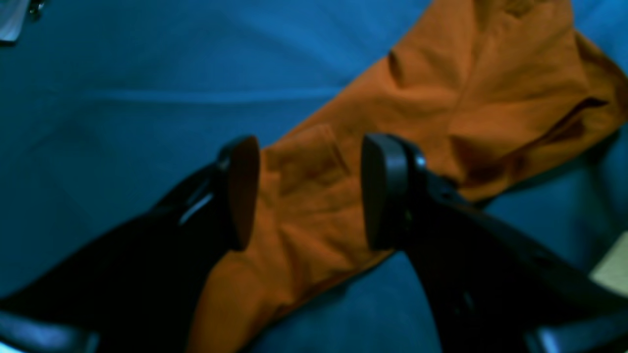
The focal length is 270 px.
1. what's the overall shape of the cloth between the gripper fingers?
a long, uneven strip
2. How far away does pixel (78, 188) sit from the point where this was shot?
231 mm
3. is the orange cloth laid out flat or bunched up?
it's bunched up and wrinkled.
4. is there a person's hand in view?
no, none in view
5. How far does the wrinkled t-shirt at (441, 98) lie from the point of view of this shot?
206 mm
